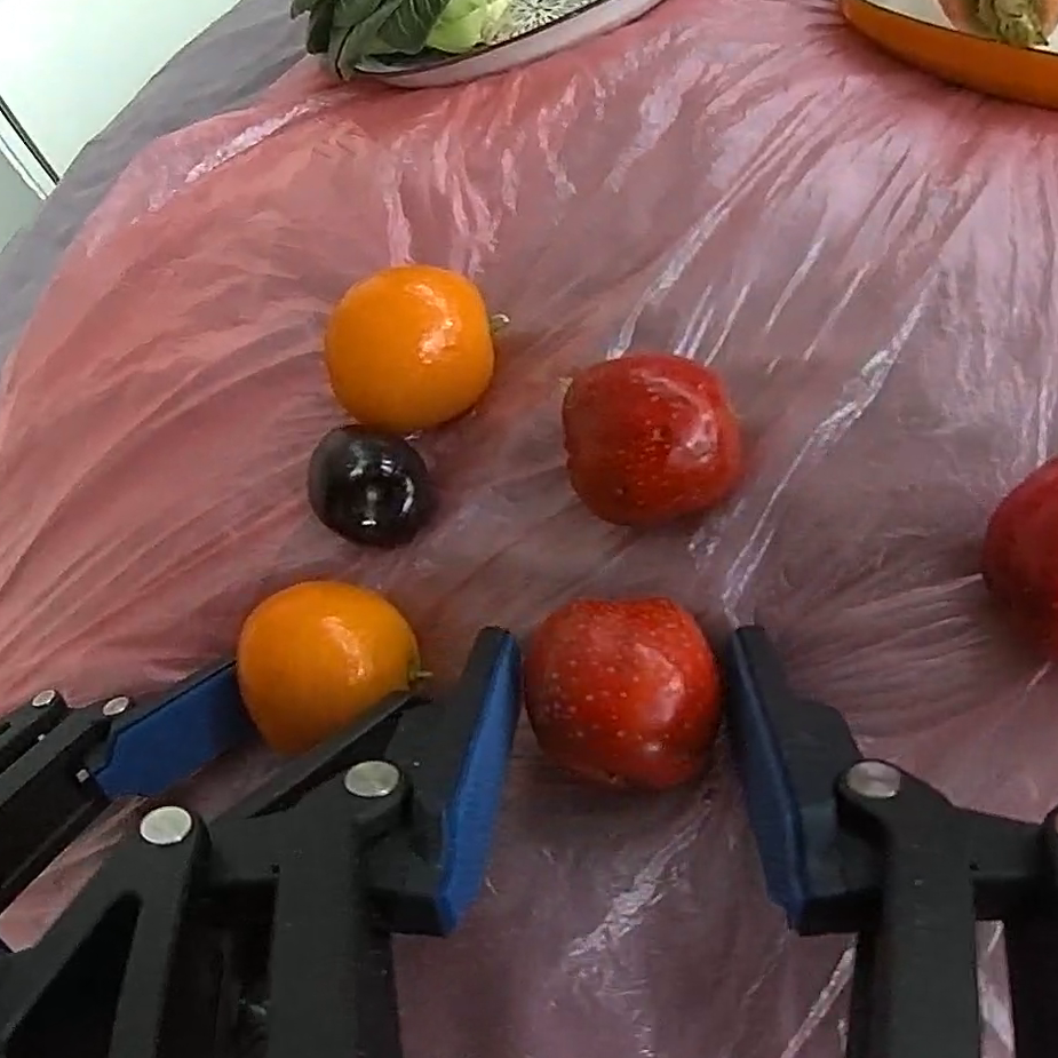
**Question:** If a bug swapped left and right in a detector, which object would it wrongly call the left one, the red strawberry at [619, 679] or the orange fruit at [320, 654]?
**Answer:** the red strawberry

**Question:** With the camera held level facing south, which way from centre lies the orange fruit at [320, 654], west or east?
**Answer:** east

